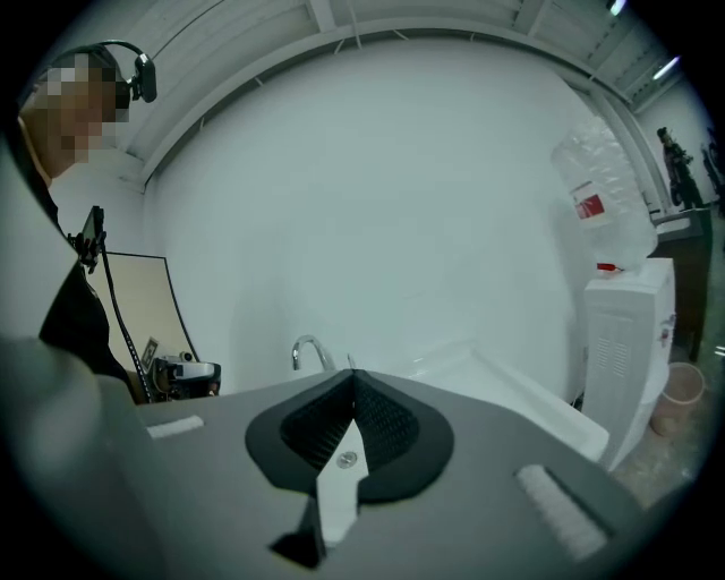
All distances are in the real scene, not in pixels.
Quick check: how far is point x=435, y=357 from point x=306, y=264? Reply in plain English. Roughly 0.587 meters.
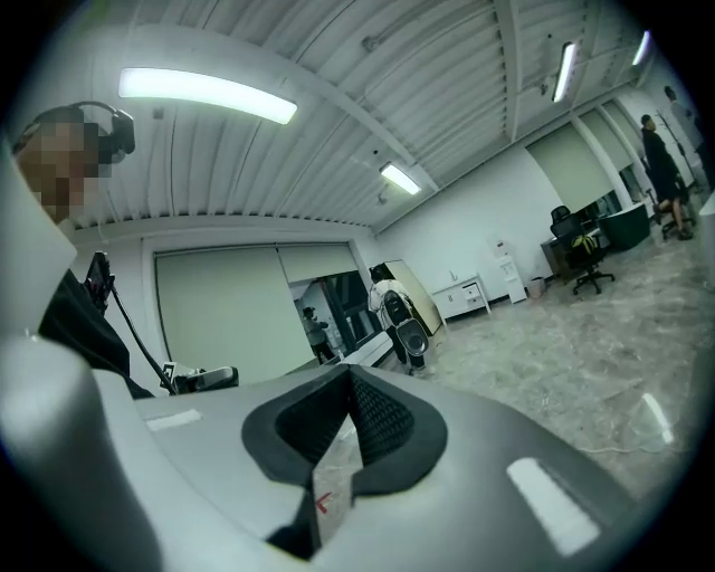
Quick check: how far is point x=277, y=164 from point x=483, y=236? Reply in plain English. Roughly 3.935 meters.
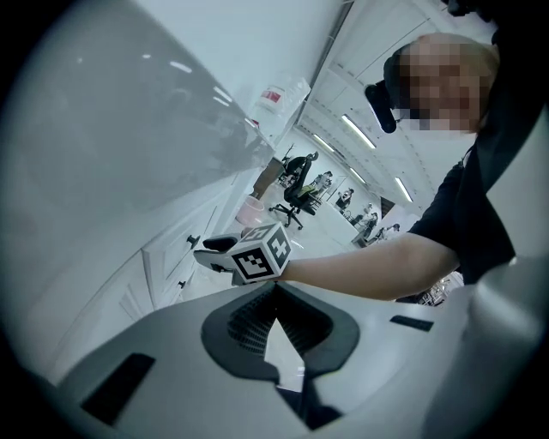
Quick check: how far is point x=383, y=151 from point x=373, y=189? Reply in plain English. Roughly 2.770 meters.
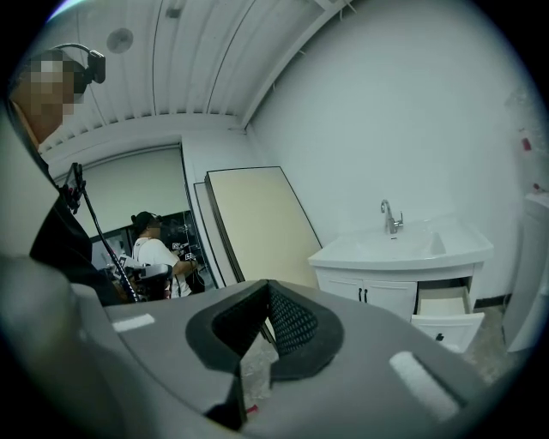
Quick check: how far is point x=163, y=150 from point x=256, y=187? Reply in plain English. Roughly 1.542 meters.
